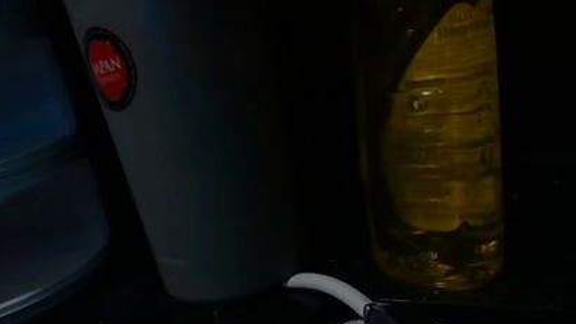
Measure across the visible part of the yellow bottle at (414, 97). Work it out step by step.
Physical size ≈ 7.6 cm
Edges: (359, 104), (497, 87)
Apparent size = √((497 − 359)² + (104 − 87)²) = 139 px
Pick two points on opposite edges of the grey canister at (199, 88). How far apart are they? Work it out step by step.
Physical size ≈ 11.2 cm
Edges: (106, 121), (276, 61)
Apparent size = √((276 − 106)² + (121 − 61)²) = 180 px
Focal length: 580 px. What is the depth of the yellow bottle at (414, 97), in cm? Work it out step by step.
Distance = focal length × physical size ÷ apparent size = 580 × 7.6 ÷ 139 = 31.7 cm
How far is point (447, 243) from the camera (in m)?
0.340
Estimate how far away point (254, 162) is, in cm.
35.2
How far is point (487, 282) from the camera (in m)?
0.334
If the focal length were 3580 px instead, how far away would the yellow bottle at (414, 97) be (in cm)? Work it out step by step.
Distance = focal length × physical size ÷ apparent size = 3580 × 7.6 ÷ 139 = 195.7 cm
